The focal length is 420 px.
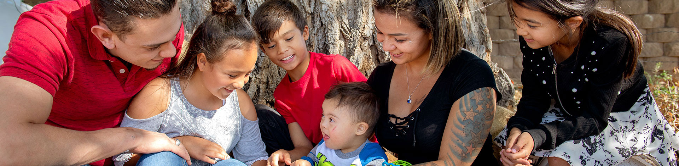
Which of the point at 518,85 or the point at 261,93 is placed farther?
the point at 518,85

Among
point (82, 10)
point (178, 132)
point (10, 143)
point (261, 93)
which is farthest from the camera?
point (261, 93)

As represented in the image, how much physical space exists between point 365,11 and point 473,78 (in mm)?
1275

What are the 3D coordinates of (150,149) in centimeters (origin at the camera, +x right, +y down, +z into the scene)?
(-89, 31, 196)

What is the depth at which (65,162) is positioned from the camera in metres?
1.64

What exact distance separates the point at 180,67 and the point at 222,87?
31 centimetres

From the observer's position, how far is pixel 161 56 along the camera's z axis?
1.93 metres

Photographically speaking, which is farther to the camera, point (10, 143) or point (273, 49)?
point (273, 49)

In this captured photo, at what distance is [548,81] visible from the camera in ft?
7.09

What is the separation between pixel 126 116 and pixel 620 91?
2.50m

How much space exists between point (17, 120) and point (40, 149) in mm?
135

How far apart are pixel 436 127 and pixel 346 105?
46cm

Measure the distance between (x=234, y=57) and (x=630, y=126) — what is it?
2.01 meters

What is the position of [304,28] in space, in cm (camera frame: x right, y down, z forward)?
(-22, -34, 266)

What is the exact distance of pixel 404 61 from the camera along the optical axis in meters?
2.06

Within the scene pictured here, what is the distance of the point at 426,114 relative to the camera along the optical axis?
203cm

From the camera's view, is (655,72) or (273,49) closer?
(273,49)

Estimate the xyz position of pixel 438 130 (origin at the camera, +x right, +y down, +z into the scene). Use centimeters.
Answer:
(48, 23, 201)

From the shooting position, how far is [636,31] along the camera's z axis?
6.29 feet

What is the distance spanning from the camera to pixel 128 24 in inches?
68.4

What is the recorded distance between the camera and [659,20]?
5180mm

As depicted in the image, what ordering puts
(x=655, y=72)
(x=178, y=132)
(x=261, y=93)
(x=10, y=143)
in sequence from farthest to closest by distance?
(x=655, y=72)
(x=261, y=93)
(x=178, y=132)
(x=10, y=143)

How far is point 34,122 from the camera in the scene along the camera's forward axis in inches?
62.1
